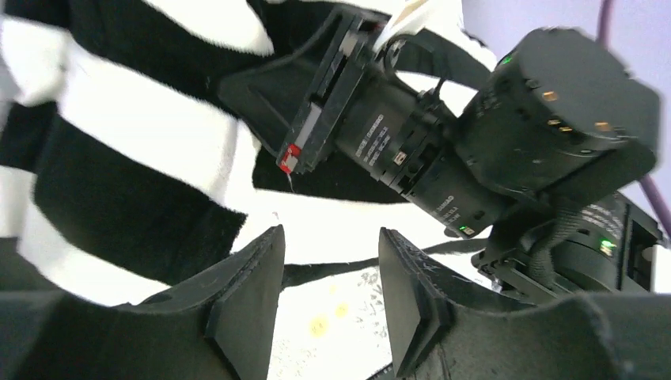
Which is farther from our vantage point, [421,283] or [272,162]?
[272,162]

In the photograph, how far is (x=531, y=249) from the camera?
0.179 meters

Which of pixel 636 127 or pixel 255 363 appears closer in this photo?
pixel 255 363

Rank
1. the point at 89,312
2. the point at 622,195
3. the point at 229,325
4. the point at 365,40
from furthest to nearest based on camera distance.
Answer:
the point at 622,195
the point at 365,40
the point at 229,325
the point at 89,312

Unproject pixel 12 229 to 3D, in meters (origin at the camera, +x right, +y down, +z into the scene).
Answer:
(-0.253, 0.028, 0.262)

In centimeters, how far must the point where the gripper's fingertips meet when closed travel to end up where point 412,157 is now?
7.1

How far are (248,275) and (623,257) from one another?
19.9 cm

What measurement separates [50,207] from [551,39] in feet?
0.885

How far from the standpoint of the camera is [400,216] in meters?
0.303

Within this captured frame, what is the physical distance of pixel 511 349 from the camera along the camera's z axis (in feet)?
0.143

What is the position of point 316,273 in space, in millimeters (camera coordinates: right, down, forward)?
(-17, 68, 289)

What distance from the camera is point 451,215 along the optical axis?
19.7cm

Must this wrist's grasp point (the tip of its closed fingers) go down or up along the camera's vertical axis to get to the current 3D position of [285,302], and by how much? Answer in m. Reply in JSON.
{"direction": "down", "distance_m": 0.116}

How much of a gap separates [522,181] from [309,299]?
34.5cm

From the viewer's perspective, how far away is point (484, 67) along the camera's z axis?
1.366ft

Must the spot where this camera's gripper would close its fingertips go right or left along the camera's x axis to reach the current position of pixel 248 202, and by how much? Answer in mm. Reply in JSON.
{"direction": "left", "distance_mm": 56}

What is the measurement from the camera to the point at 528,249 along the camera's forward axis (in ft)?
0.591

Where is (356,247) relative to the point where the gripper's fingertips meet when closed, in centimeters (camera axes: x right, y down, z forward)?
(1.8, 2.7, 14.0)

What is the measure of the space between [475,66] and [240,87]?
29.9 centimetres

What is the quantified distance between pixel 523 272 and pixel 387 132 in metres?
0.107

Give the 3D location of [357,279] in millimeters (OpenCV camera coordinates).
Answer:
(29, 126, 501)

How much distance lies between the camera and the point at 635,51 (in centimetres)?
59.5

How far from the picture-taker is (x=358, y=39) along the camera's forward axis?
0.547 ft

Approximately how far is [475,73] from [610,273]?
0.283m

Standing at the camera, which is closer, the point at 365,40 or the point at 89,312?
the point at 89,312

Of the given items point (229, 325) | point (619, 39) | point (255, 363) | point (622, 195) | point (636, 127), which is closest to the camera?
point (229, 325)

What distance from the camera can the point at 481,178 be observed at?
0.539 ft
